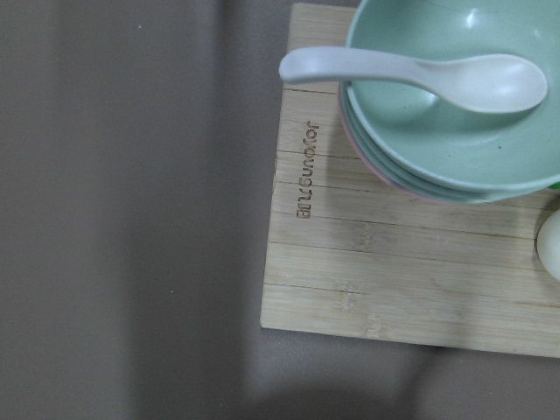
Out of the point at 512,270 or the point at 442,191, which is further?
the point at 512,270

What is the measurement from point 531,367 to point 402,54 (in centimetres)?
25.3

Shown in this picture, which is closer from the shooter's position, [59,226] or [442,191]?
[442,191]

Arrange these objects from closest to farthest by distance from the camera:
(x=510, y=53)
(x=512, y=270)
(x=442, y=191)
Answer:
(x=442, y=191)
(x=510, y=53)
(x=512, y=270)

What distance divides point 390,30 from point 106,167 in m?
0.224

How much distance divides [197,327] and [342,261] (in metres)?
0.123

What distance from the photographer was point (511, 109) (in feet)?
0.723

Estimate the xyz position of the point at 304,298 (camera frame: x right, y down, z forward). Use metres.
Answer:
(0.018, 0.066, 0.297)

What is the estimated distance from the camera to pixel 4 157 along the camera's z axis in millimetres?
312

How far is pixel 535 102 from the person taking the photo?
0.220 metres

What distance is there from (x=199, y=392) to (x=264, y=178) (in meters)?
0.173

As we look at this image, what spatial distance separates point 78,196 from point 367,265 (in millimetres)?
226

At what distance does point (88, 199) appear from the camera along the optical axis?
31.2 cm

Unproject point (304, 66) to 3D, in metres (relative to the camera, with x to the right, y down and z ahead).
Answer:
(0.011, -0.066, 0.190)

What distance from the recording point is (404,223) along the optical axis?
11.59 inches

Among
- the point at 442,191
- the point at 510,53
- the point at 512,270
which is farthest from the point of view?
the point at 512,270

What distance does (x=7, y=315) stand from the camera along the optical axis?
0.316 m

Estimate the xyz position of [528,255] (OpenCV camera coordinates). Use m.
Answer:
(0.181, 0.034, 0.294)

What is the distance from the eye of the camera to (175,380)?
12.37 inches

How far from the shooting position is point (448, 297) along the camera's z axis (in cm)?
29.6

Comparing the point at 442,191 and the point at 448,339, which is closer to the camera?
the point at 442,191

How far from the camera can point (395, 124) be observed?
234 mm

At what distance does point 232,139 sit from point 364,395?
221 millimetres
